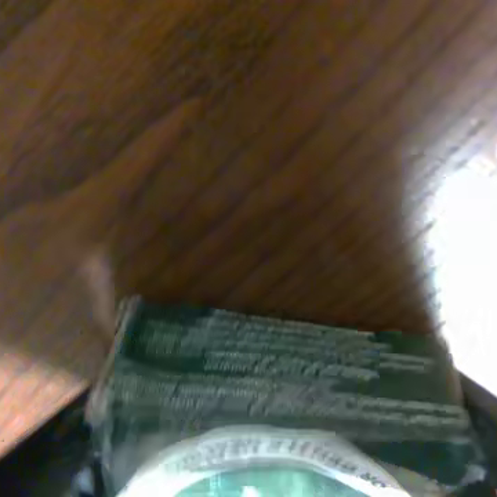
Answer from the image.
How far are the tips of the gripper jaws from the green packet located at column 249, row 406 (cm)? 3.1 centimeters
